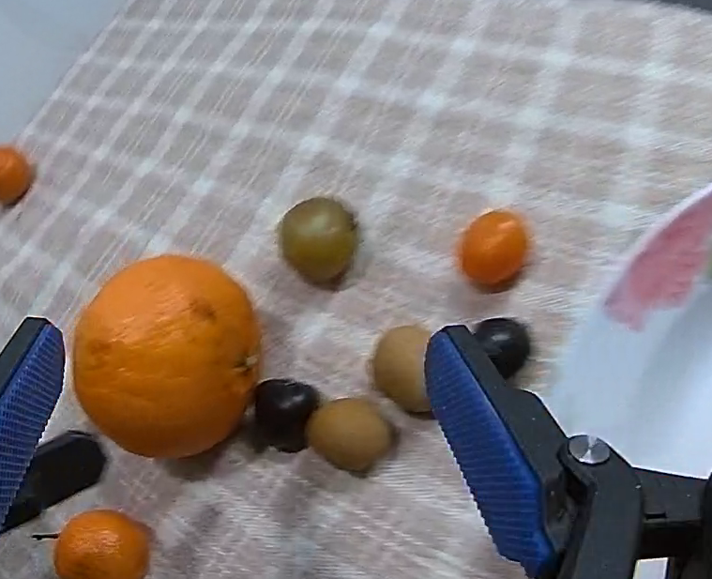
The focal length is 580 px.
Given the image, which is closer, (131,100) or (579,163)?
(579,163)

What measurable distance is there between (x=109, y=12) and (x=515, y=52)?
0.351 m

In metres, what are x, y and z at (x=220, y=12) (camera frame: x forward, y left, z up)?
(0.352, 0.088, 0.187)

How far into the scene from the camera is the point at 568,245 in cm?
20.7

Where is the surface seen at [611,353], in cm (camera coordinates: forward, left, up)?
(15.8, -7.5, -2.1)

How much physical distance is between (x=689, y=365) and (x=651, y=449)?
1.11 inches

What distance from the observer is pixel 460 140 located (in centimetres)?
24.3

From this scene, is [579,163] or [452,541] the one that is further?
[579,163]

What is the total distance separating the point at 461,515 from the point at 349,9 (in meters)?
0.264

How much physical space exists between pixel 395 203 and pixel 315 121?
0.221ft

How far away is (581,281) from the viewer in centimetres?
20.0

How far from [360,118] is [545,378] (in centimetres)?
15.0

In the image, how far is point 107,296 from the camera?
17.6cm

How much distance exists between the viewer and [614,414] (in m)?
0.156

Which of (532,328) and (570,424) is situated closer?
(570,424)

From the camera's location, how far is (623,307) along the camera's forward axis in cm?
16.0

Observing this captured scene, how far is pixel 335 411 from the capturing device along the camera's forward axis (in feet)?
0.618

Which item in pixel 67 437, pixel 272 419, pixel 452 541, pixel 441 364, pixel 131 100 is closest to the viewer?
pixel 441 364

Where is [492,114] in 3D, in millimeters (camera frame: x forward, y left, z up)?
(243, -62, 74)

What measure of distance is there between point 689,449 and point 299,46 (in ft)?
0.908

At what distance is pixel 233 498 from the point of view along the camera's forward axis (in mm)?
203

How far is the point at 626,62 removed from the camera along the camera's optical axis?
22.8cm

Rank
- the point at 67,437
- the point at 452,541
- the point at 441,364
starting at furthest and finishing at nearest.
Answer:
the point at 452,541 → the point at 67,437 → the point at 441,364
